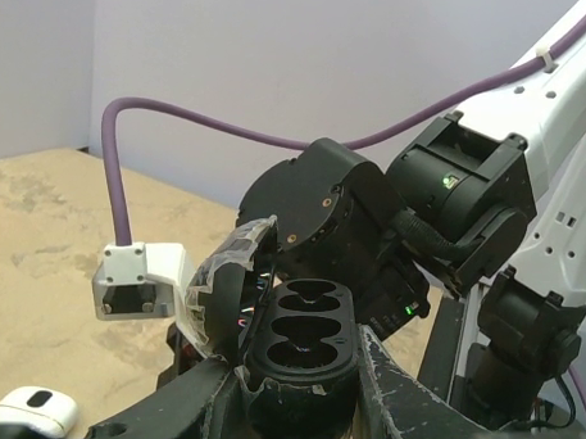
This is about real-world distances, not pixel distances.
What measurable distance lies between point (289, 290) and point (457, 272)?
0.147 meters

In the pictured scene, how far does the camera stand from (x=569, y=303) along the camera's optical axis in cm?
40.2

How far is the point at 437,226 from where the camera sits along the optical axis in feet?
0.877

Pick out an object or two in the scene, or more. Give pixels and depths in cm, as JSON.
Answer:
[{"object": "white charging case", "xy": [35, 410], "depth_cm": 35.9}, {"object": "open case", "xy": [301, 356], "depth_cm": 10.9}]

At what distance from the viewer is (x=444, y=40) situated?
0.678m

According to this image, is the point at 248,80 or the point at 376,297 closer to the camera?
the point at 376,297

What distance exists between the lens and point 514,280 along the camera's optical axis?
431 mm

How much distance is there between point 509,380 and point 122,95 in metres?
0.781

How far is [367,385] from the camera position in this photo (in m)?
0.093

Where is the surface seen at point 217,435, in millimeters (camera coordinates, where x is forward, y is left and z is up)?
(76, 12, -33)

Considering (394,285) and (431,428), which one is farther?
(394,285)

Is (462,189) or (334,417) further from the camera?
(462,189)

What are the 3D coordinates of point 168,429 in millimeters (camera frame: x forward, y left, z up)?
(73, 18, -31)

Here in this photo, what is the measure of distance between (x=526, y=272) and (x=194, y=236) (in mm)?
451

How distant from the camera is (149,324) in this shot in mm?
513

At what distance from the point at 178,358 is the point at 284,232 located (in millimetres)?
102

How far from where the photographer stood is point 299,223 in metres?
0.222

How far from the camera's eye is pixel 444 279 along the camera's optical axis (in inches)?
10.44
